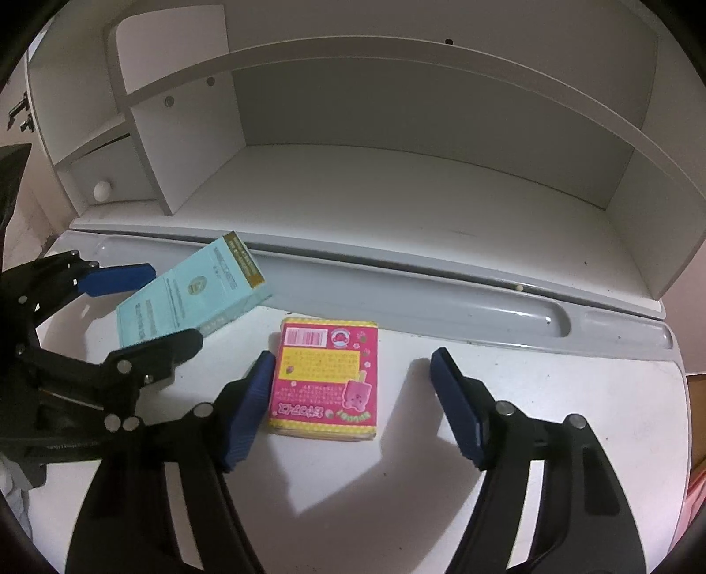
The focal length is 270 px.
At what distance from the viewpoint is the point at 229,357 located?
0.453 ft

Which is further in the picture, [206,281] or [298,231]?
[298,231]

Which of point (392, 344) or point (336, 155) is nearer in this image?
point (392, 344)

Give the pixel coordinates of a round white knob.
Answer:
(103,191)

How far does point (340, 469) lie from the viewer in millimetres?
110

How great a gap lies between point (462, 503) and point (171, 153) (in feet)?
1.081

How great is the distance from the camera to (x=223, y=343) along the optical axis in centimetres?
14.2

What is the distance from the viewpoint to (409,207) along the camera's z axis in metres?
0.210

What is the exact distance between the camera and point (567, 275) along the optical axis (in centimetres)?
17.1

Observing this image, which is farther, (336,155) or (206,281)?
(336,155)

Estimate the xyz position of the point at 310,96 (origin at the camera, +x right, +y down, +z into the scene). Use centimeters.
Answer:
(-4.1, -20.8, 22.5)

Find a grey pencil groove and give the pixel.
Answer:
(441, 296)

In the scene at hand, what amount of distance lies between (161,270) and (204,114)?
0.163 metres

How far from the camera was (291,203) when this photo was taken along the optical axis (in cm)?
21.4

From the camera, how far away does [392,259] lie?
0.178 metres

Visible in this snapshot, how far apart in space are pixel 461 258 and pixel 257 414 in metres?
0.159

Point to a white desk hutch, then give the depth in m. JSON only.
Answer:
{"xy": [397, 212], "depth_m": 0.206}

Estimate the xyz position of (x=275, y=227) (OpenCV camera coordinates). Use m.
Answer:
(-0.057, -0.052, 0.198)

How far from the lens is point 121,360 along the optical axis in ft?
0.261

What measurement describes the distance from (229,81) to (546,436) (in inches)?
14.69
